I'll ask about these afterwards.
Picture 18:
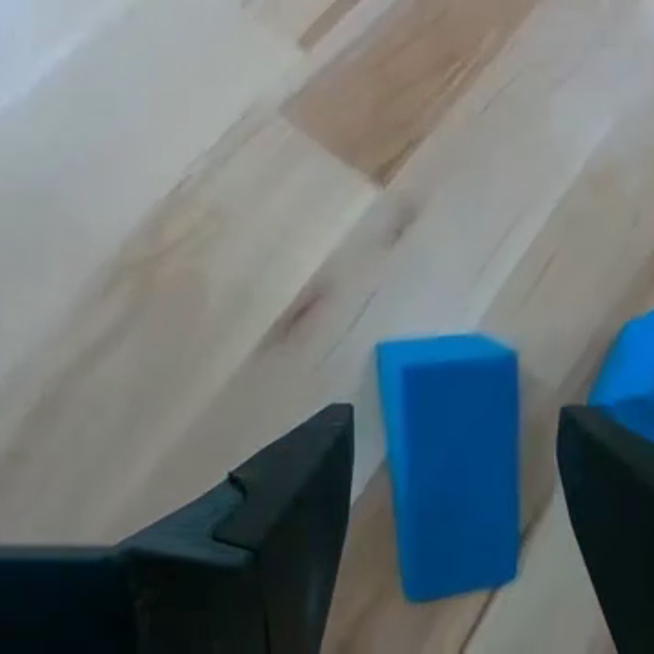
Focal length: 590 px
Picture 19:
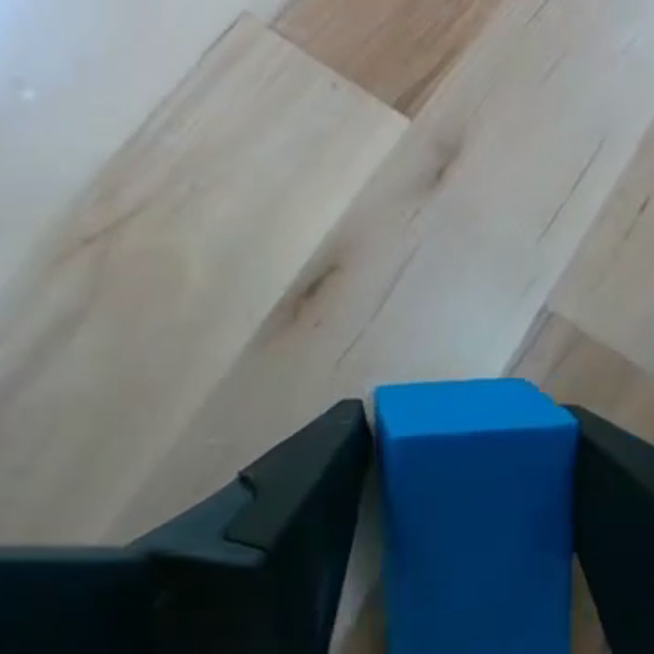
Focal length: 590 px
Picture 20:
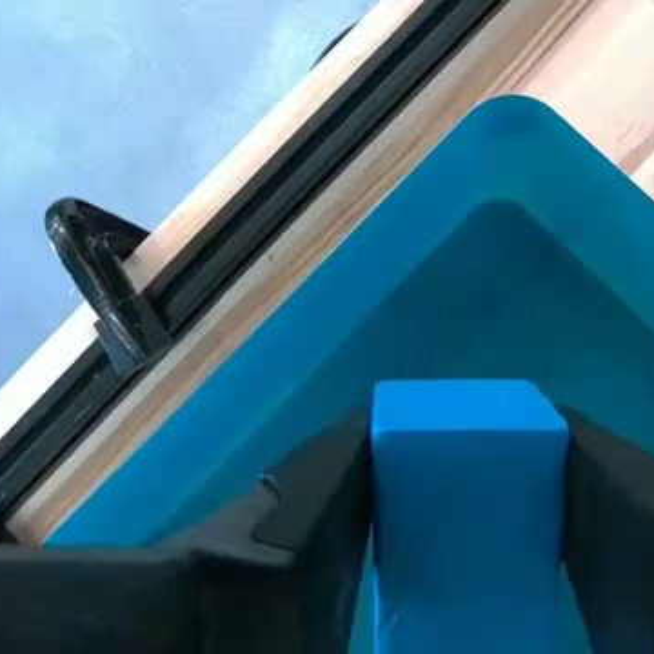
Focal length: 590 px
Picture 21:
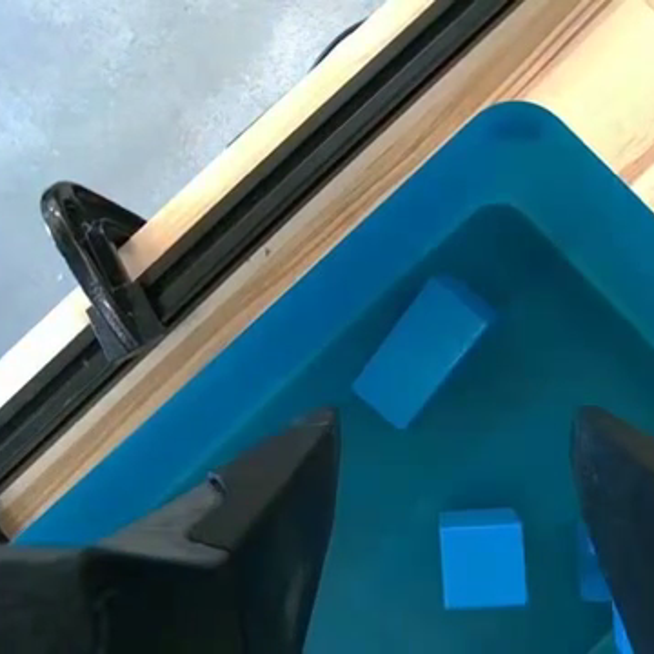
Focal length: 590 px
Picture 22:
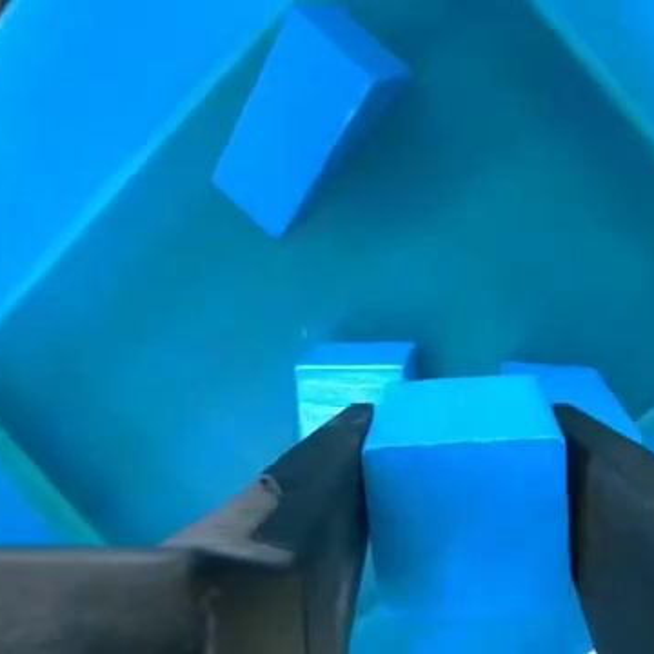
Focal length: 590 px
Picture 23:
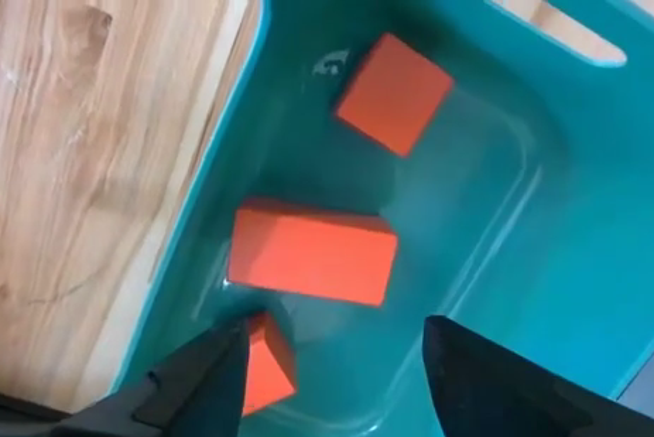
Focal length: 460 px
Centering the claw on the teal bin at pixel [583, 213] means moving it 10 cm right and 1 cm up.
